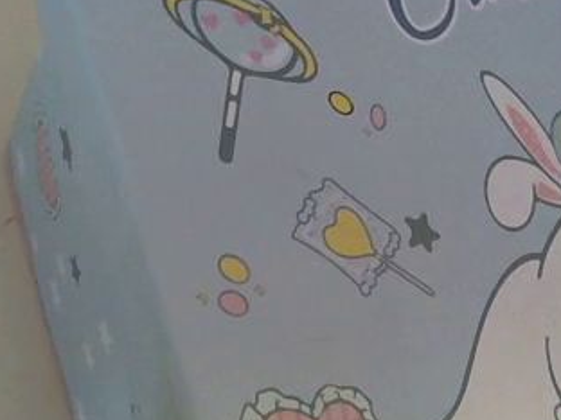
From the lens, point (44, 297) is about 0.14m away.
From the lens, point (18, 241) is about 0.14m away.
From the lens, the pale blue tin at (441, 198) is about 0.10m away.
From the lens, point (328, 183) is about 0.10m away.
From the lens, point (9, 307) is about 0.14m away.
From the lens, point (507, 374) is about 0.10m away.
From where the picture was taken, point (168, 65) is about 0.09m away.
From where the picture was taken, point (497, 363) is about 0.10m away.
